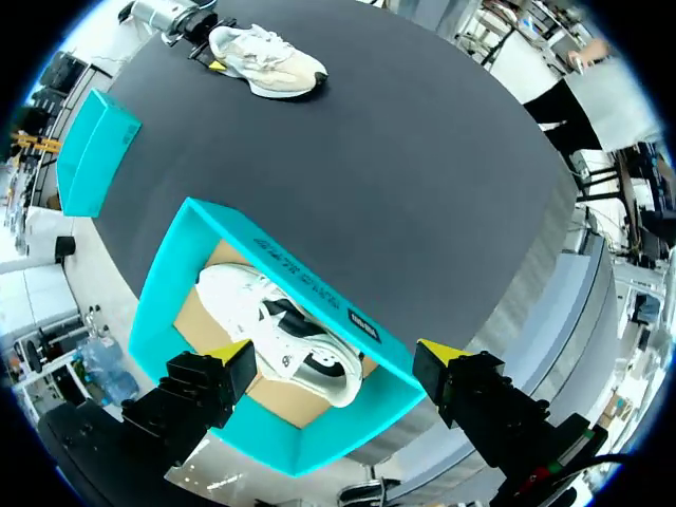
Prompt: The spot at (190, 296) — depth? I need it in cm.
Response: around 35.5 centimetres

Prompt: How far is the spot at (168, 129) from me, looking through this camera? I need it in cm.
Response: around 33.1 centimetres

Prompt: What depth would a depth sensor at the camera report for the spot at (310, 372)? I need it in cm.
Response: around 30.1 centimetres

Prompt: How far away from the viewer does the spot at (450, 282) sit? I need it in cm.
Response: around 35.5 centimetres

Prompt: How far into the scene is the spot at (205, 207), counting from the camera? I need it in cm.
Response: around 22.1 centimetres

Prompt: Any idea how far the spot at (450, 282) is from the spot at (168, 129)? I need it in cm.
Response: around 66.8 centimetres

